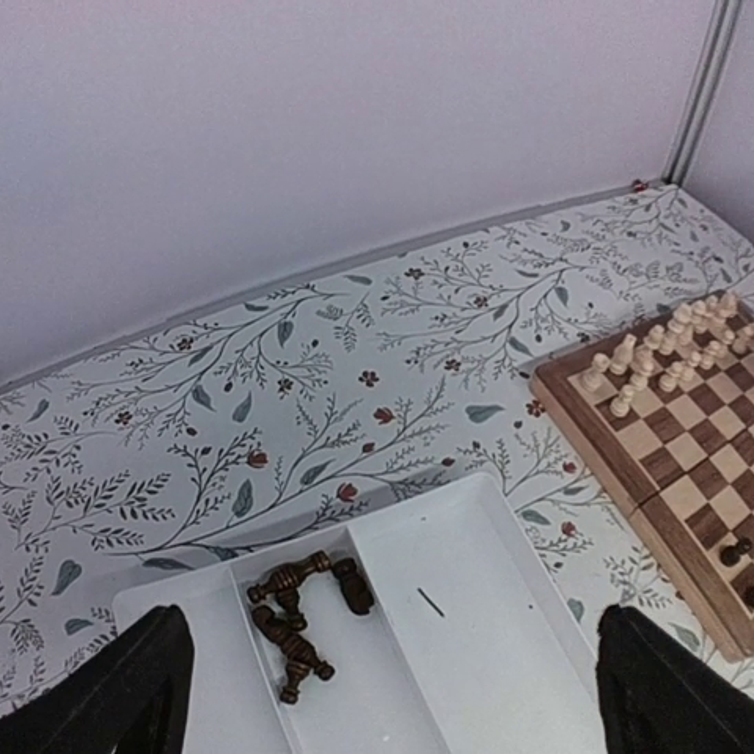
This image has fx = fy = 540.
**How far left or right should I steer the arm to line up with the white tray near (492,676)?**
Right by 6.3 cm

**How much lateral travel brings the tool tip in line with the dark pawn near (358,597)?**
Left by 2.2 cm

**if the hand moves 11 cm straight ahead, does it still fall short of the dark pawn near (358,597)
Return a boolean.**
True

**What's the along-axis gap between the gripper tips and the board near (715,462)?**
24.5 cm

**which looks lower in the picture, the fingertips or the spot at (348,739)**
The spot at (348,739)

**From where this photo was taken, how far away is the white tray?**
29.6 cm

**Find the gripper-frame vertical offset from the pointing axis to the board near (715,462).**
Down by 14.2 cm

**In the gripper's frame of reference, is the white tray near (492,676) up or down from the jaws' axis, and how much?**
Down by 21.5 cm

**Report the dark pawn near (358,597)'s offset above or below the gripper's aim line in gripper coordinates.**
Down by 18.0 cm

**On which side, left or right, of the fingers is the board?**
Right

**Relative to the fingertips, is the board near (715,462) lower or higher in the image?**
Higher

